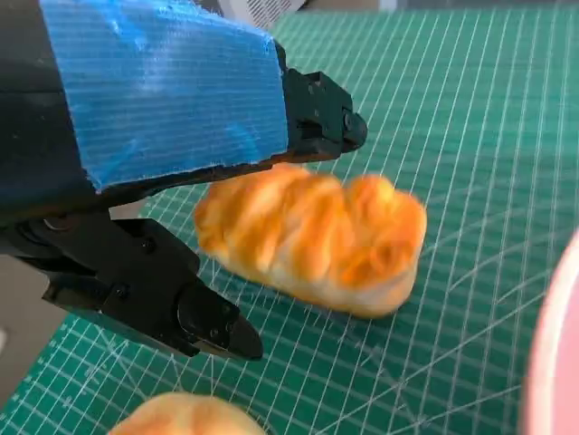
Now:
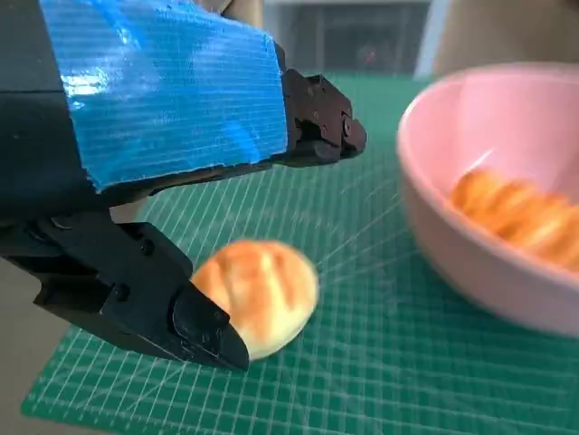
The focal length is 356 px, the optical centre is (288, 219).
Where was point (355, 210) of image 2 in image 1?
[426, 314]
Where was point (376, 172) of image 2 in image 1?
[486, 226]
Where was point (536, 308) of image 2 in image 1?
out of view
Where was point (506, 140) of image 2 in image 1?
out of view
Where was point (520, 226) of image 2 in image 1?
out of view
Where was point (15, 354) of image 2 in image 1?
out of view
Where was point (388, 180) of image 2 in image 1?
[508, 249]
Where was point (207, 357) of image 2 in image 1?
on the gripper
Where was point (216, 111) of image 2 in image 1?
moved
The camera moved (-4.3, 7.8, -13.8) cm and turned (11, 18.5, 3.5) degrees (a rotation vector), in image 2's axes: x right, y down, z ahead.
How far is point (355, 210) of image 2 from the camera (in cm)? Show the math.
In image 1: (426, 314)
Lens distortion: small
Corrected for the turn = (426, 314) rotated by (-11, -18.5, -3.5) degrees = (317, 377)
Shift in y = 377 - 210 = 167 px
Pixels from centre = 377 - 219 = 158 px
Depth = (focal length * move down - pixels from centre * move ahead) / shift = (356 * 7.8 - 158 * (-13.8)) / 167 = (2776.8 - (-2180.4)) / 167 = 4957.2 / 167 = 29.7 cm
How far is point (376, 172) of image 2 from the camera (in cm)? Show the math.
In image 1: (486, 226)
Lens distortion: small
Corrected for the turn = (486, 226) rotated by (-11, -18.5, -3.5) degrees = (359, 284)
Shift in y = 284 - 172 = 112 px
Pixels from centre = 284 - 219 = 65 px
Depth = (focal length * move down - pixels from centre * move ahead) / shift = (356 * 7.8 - 65 * (-13.8)) / 112 = (2776.8 - (-897)) / 112 = 3673.8 / 112 = 32.8 cm
